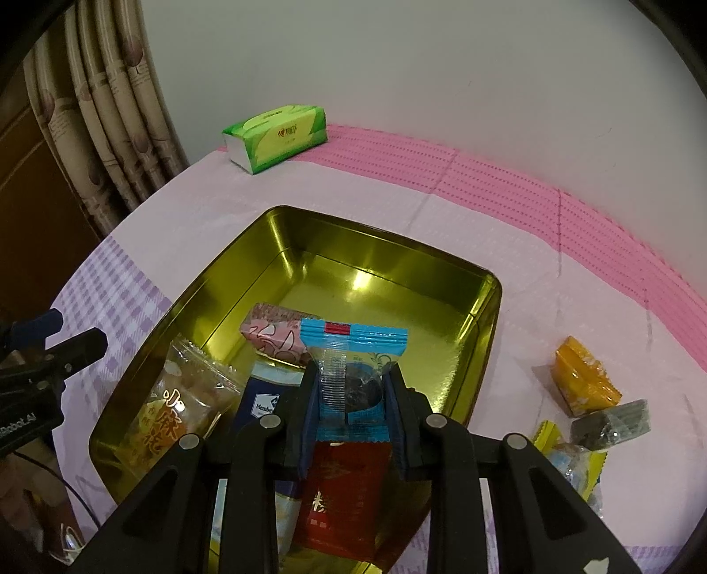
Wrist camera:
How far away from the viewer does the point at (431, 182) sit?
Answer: 28.6 cm
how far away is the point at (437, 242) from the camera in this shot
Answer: 22.7 cm
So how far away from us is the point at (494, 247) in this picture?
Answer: 22.1 cm
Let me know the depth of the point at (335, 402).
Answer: 10.3 cm
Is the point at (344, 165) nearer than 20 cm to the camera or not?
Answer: no
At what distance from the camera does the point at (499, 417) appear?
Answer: 14.1 cm
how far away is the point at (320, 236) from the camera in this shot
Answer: 20.1 cm
